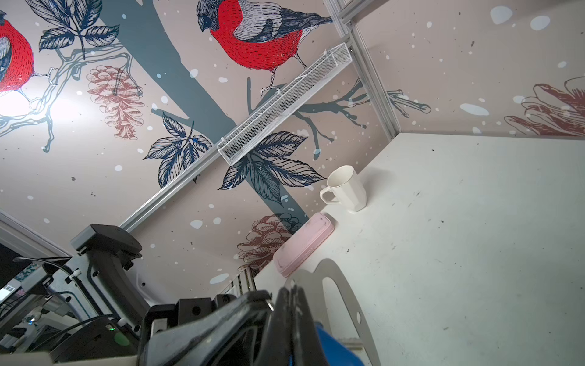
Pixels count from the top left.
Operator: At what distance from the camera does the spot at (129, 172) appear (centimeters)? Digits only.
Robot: 56.2
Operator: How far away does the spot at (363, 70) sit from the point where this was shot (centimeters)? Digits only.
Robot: 71.2
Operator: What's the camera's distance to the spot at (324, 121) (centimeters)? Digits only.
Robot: 72.3
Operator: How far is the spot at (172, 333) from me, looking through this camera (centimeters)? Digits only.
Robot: 12.0
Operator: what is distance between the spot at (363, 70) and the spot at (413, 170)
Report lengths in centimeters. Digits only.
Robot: 36.5
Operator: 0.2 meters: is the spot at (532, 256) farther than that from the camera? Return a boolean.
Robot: True
